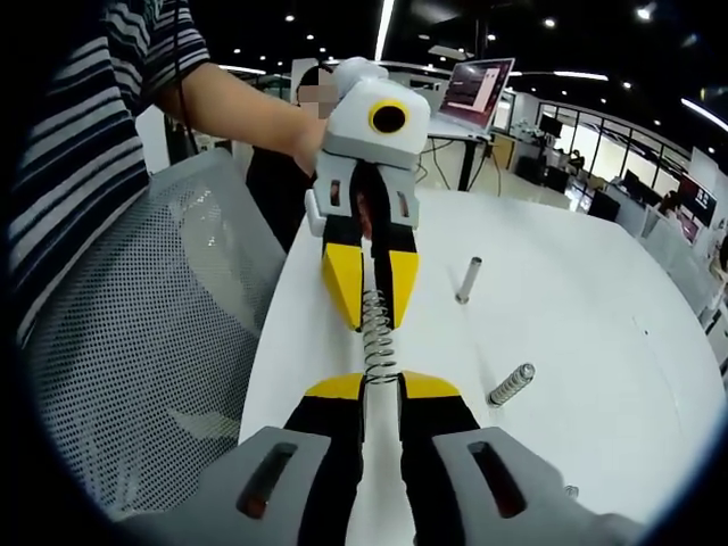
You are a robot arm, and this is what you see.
does the point at <276, 84> exceed 300 inches in distance from the camera
(Y/N)
N
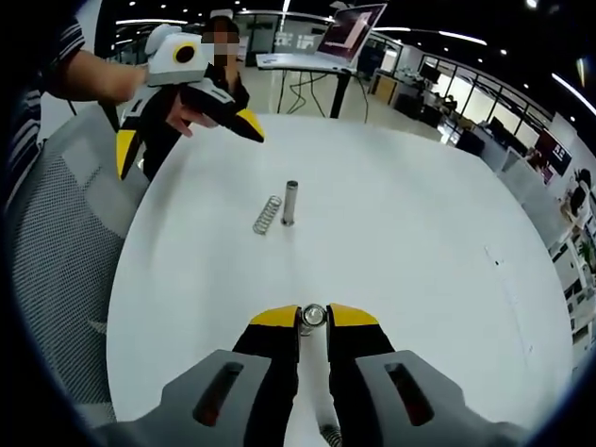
does the point at <389, 331> exceed 10 inches in distance from the camera
(Y/N)
N
